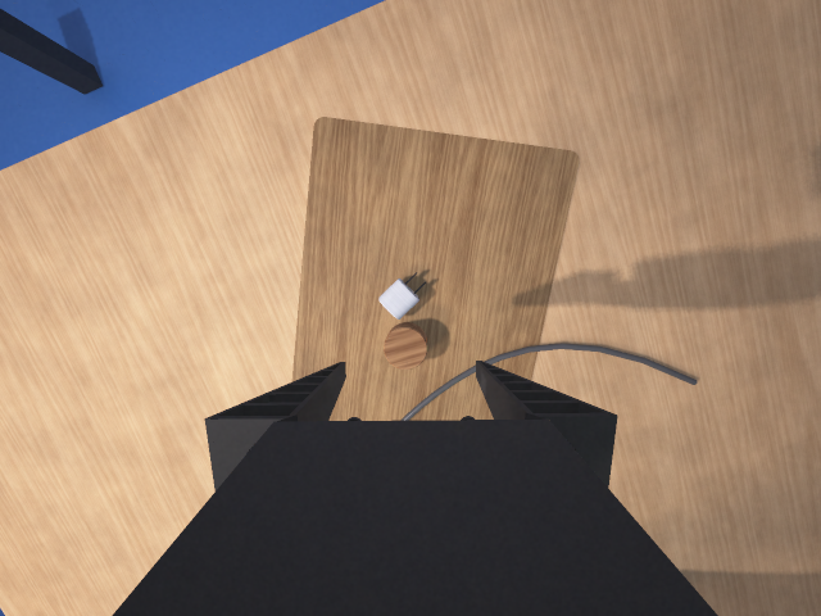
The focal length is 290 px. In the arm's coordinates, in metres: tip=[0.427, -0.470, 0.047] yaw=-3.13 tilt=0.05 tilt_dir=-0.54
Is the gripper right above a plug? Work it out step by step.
Plug: pixel (399, 298)
Going straight down, the gripper lands at: (415, 323)
Gap right in the image ≈ -0.015 m
Gap up in the image ≈ 0.028 m
Image right, in the arm's axes = (cos(yaw), sin(yaw)) = (cos(-3.13), sin(-3.13)) = (-1.000, -0.012)
Image up, in the arm's axes = (-sin(yaw), cos(yaw)) = (0.012, -1.000)
Move = gap right × image right + gap up × image up = -0.015 × (-1.000, -0.012) + 0.028 × (0.012, -1.000) = (0.015, -0.028) m
New position = tip + move = (0.427, -0.470) + (0.015, -0.028) = (0.442, -0.498) m
Length of the move = √(0.015² + (-0.028)²) = 0.032 m
Lined up (within 0.02 m)? 0.032 ≥ 0.02, so no
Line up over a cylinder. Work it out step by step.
Cylinder: pixel (406, 345)
Going straight down, the gripper lands at: (415, 323)
Gap right in the image ≈ -0.009 m
Gap up in the image ≈ -0.017 m
Image right, in the arm's axes = (cos(yaw), sin(yaw)) = (cos(-3.13), sin(-3.13)) = (-1.000, -0.012)
Image up, in the arm's axes = (-sin(yaw), cos(yaw)) = (0.012, -1.000)
Move = gap right × image right + gap up × image up = -0.009 × (-1.000, -0.012) + (-0.017) × (0.012, -1.000) = (0.009, 0.017) m
New position = tip + move = (0.427, -0.470) + (0.009, 0.017) = (0.436, -0.453) m
Length of the move = √(0.009² + 0.017²) = 0.019 m
Lined up before the move (within 0.02 m)? 0.019 < 0.02, so yes
